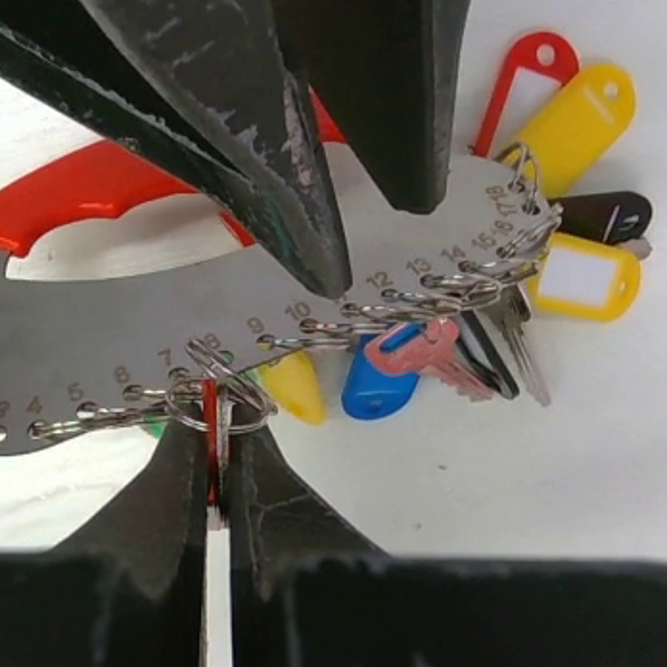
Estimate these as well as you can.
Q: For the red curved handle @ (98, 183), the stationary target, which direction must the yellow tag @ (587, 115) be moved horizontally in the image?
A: Left
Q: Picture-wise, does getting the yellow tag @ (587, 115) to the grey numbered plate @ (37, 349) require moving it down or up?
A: Down
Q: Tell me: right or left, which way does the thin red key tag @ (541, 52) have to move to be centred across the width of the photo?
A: Left
